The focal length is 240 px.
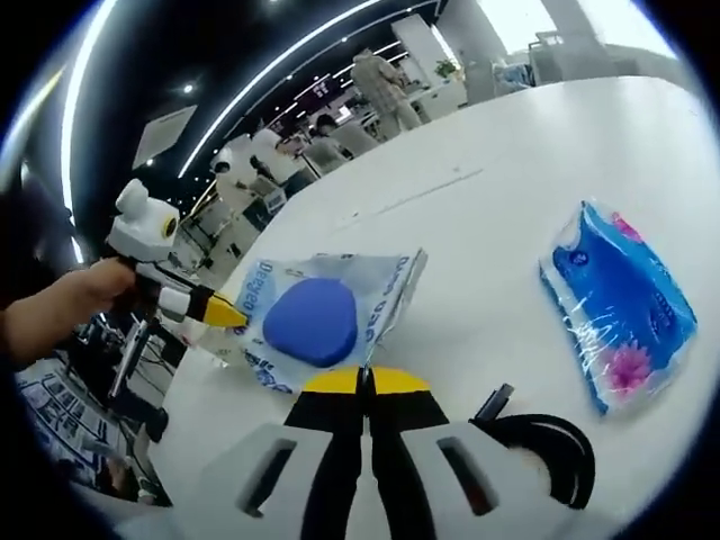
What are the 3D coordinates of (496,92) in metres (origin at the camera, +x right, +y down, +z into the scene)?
(0.634, -0.831, 0.786)

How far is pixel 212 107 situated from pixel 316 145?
267.7 cm

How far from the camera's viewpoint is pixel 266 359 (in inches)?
7.33

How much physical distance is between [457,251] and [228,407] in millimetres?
336

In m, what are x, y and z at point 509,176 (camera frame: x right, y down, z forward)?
(0.194, -0.120, 0.262)

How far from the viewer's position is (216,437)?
7.92 inches

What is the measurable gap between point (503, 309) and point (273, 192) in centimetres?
303.4

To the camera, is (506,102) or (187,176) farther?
(187,176)

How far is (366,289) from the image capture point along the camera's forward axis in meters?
0.179

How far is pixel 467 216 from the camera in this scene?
0.834 ft

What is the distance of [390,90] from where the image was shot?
201.6 cm

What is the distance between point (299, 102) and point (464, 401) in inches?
136.43

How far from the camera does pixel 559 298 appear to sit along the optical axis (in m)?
0.123

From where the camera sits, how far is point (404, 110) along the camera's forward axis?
2.173 metres

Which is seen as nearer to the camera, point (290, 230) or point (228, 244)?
point (290, 230)

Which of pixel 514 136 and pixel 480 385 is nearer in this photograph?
pixel 480 385

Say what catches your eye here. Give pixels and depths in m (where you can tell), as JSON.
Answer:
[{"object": "blue tissue pack", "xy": [618, 306]}, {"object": "white table", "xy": [540, 190], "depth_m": 0.209}, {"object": "coiled black cable", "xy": [548, 440]}]

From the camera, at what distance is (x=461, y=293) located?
0.615 ft
